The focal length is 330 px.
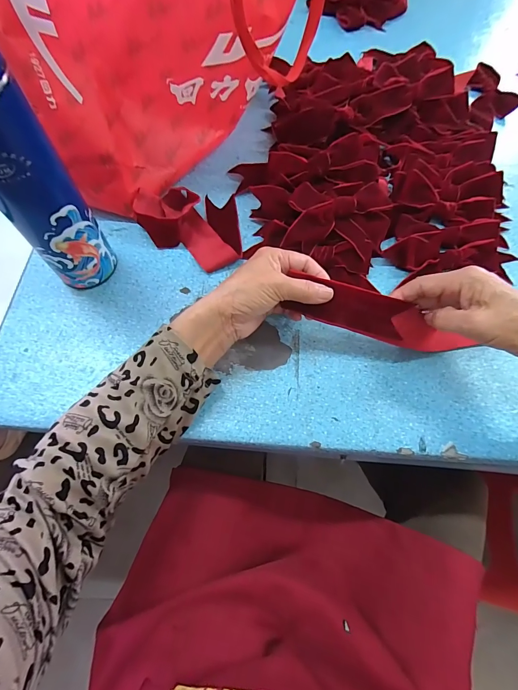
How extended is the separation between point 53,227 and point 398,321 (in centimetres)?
32.0

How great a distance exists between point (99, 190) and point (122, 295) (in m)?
0.12

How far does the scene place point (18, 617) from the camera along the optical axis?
198 mm

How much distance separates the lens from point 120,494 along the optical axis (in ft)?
0.89

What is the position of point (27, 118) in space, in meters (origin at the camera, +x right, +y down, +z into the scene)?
(-0.161, -0.158, 0.232)

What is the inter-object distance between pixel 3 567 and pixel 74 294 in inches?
10.06

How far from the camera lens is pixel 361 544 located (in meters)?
0.42

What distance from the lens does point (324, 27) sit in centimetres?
58.4

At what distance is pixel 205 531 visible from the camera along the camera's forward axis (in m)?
0.39

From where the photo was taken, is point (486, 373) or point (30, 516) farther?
point (486, 373)

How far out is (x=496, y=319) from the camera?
0.847 feet

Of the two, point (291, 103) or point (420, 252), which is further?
point (291, 103)

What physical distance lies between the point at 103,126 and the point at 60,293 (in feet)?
0.58

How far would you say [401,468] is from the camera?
1.587ft

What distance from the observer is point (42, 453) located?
0.25m

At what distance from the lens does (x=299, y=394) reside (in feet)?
1.09

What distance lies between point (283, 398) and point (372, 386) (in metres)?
0.09

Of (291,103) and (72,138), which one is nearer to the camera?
(72,138)

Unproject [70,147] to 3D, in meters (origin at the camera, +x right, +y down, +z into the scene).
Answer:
(-0.191, -0.200, 0.339)

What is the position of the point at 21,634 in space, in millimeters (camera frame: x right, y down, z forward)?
(-140, 170, 196)

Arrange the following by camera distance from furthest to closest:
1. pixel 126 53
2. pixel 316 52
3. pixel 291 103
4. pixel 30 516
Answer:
pixel 316 52 > pixel 291 103 > pixel 126 53 > pixel 30 516

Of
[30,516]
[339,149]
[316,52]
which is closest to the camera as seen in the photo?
[30,516]

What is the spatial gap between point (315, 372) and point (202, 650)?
12.15 inches
